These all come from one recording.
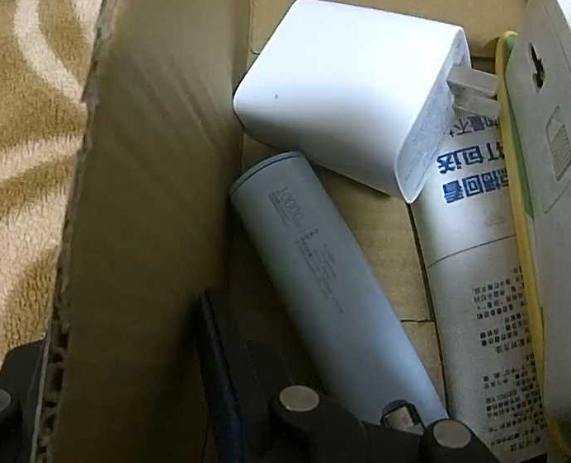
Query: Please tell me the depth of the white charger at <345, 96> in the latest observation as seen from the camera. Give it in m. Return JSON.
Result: {"value_m": 0.144}
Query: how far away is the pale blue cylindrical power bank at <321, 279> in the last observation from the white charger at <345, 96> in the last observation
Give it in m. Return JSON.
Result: {"value_m": 0.052}
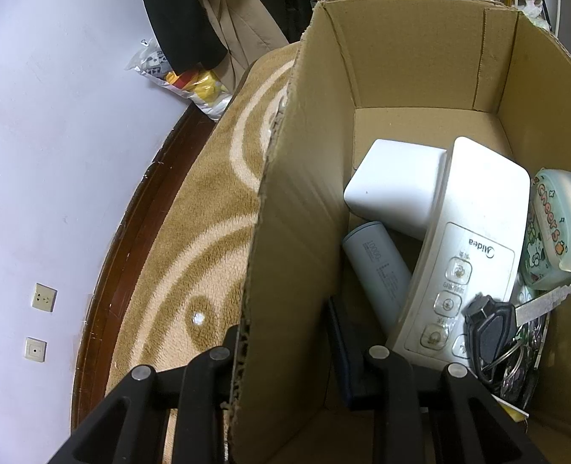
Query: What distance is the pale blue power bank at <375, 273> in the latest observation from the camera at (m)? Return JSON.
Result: {"value_m": 0.126}
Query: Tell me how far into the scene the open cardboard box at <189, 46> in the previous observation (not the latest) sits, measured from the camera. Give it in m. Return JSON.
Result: {"value_m": 0.111}
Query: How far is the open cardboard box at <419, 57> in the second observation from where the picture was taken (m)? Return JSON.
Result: {"value_m": 0.140}
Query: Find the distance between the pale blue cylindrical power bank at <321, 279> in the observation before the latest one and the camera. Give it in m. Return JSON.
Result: {"value_m": 0.140}
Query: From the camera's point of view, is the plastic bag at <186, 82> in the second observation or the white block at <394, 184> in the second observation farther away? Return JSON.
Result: {"value": "plastic bag"}
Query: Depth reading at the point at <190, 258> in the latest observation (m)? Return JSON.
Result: {"value_m": 0.225}
